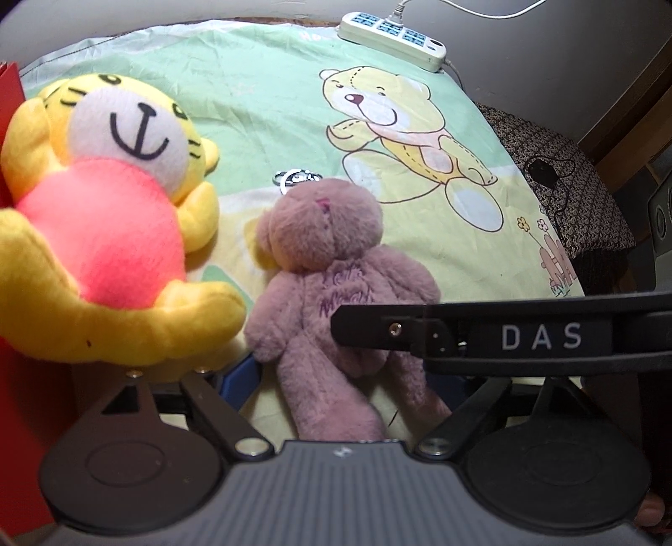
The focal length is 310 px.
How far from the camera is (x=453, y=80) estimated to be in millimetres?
404

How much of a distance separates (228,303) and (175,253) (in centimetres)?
4.0

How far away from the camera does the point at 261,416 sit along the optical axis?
0.489 feet

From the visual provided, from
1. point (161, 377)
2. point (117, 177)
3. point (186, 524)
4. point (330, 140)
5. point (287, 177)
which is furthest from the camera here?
point (330, 140)

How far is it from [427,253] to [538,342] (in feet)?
0.551

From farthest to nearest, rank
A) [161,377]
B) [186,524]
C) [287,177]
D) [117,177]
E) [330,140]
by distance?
[330,140], [287,177], [161,377], [117,177], [186,524]

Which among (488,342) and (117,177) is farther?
(117,177)

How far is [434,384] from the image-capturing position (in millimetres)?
116

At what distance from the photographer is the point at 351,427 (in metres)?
0.129

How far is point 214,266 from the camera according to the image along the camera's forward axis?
17.8 centimetres

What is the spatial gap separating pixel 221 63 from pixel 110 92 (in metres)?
0.231

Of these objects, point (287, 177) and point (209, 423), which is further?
point (287, 177)

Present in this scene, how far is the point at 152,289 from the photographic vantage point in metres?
0.115

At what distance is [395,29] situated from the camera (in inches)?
14.88

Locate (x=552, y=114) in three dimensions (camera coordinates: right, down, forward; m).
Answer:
(0.686, -0.550, 0.766)

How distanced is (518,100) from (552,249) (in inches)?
27.55

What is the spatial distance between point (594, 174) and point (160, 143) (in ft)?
4.083

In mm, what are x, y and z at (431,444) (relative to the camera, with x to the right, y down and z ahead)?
(19, 37, 61)

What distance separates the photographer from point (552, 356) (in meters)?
0.061

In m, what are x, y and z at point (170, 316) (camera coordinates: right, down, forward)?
(-0.075, 0.016, 0.118)

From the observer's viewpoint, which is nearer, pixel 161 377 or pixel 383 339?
pixel 383 339

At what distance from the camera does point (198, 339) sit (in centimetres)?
12.5

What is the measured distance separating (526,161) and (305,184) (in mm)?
682
